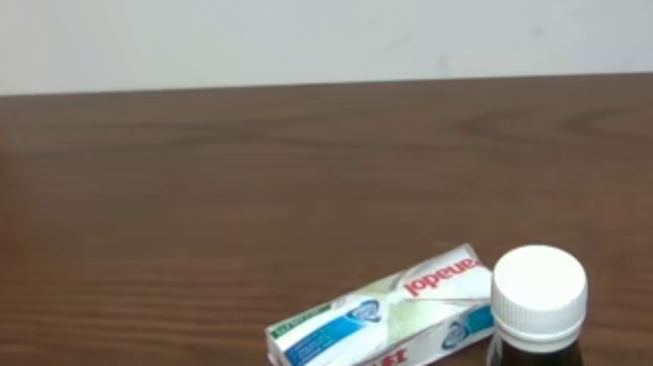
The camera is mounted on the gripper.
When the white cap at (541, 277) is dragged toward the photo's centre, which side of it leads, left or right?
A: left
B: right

A

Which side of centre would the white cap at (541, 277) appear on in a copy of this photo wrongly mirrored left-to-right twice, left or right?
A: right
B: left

A

